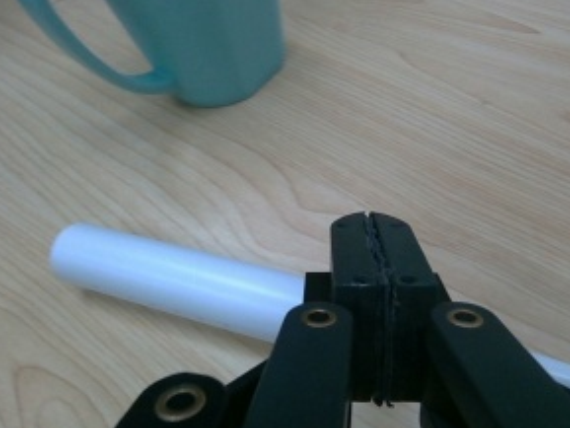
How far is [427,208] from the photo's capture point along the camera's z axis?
0.571ft

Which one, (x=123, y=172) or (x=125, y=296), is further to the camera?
(x=123, y=172)

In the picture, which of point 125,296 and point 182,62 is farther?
point 182,62

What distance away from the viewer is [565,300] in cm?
14.1

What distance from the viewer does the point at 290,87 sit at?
0.768 feet

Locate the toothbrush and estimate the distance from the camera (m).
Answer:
(172, 277), 0.157 m

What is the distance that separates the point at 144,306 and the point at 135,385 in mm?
31

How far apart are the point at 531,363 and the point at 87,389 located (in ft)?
0.510

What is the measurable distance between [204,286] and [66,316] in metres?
0.069

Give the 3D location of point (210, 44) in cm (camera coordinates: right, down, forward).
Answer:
(-3.4, -7.9, 20.6)

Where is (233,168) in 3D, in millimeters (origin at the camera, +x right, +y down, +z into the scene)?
(-24, -22, 209)

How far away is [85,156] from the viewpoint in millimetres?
236

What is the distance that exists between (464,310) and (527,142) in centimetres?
14.3

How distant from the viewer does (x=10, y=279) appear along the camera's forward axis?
0.199 metres

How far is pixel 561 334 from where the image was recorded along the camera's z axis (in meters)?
0.135

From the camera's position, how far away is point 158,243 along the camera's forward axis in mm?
170

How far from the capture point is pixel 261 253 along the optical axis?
17.9cm

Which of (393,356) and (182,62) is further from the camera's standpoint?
(182,62)
